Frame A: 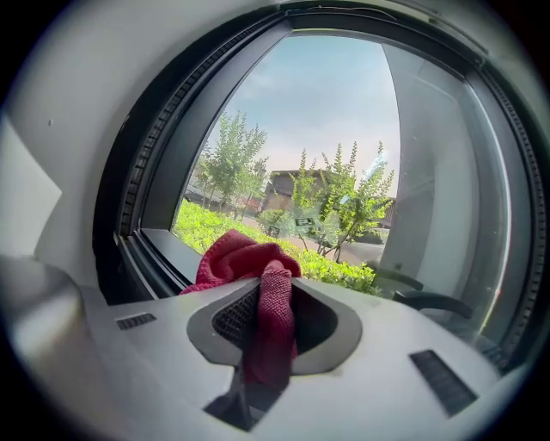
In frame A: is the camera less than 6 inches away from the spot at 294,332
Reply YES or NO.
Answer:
YES
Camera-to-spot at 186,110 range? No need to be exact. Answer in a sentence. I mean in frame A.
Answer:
It's 6 inches away.
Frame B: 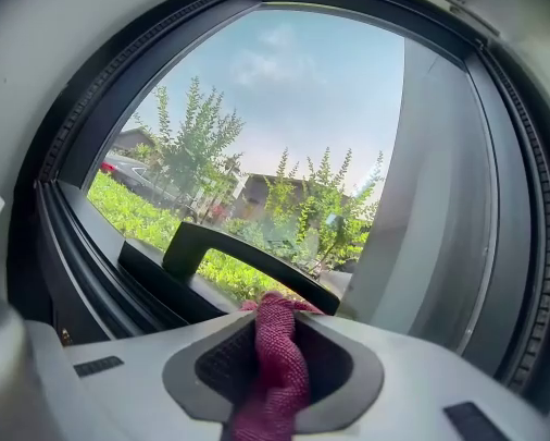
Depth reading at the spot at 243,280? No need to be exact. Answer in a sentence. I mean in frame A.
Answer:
It's 4 inches away.
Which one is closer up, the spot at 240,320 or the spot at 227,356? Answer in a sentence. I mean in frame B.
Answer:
The closer one is the spot at 227,356.
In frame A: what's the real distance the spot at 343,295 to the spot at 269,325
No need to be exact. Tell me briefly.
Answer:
Roughly 2 inches in a straight line.
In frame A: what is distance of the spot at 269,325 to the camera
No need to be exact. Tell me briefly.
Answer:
Around 3 inches.
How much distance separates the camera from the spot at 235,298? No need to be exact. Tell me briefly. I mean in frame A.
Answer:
About 3 inches.
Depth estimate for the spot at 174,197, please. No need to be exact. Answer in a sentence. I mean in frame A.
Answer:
It's about 7 inches away.
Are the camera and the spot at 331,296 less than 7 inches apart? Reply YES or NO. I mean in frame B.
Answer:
YES
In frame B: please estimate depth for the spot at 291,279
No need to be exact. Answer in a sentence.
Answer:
The spot at 291,279 sits about 4 inches away.
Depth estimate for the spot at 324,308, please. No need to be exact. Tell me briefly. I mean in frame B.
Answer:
Somewhere near 4 inches.
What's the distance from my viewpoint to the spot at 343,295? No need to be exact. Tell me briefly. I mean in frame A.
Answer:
3 inches, roughly.
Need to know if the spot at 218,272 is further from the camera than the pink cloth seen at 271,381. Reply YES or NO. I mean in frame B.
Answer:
YES
